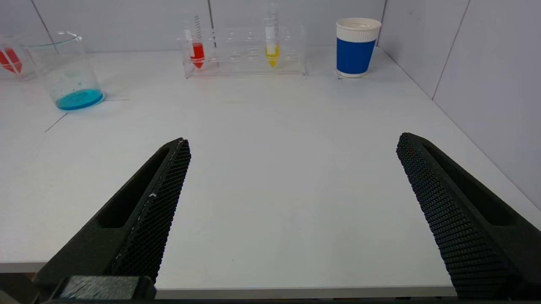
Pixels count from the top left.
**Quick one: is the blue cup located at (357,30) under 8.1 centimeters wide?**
Yes.

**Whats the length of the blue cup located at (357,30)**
Judging from the image, the blue cup located at (357,30) is about 10.9 centimeters long.

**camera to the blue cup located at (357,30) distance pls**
The estimated depth of the blue cup located at (357,30) from the camera is 45.6 centimeters.

